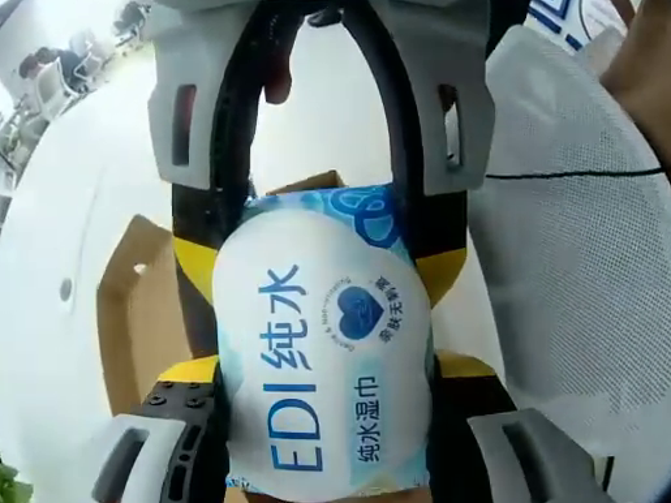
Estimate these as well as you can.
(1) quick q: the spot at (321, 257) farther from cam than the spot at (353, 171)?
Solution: no
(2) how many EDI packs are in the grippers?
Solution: There is one pack.
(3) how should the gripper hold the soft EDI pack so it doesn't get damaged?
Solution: gently, by the sides, without crushing it
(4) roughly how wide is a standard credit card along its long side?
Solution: about 8.6 cm
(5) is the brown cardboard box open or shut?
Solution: open
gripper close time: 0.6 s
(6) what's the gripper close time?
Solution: The gripper close time is 0.6 s.
